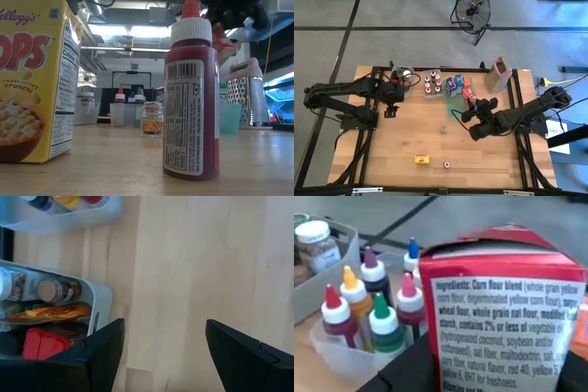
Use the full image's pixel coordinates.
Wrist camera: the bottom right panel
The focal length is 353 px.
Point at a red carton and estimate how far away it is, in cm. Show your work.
Position in the image: (498, 366)
Edges: (432, 355), (566, 355)
Size in the image = 566 - 432 = 134 px
True size: about 3.1 cm
Depth = focal length * true size / size in the image = 353 * 3.1 / 134 = 8.2 cm
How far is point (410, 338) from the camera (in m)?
0.384
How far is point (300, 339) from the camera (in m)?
0.469
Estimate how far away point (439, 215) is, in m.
2.636
